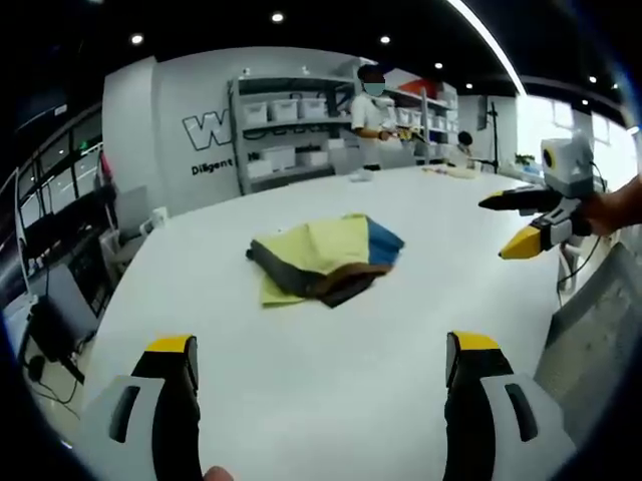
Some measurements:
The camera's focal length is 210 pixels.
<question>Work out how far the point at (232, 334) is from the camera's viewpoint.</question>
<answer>around 24.2cm</answer>
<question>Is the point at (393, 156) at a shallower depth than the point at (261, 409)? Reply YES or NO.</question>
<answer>NO</answer>
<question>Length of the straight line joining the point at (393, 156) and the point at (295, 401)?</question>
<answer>around 170.8cm</answer>
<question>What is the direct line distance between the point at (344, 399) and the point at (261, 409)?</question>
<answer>around 8.1cm</answer>
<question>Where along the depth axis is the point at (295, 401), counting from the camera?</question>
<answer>around 15.9cm</answer>
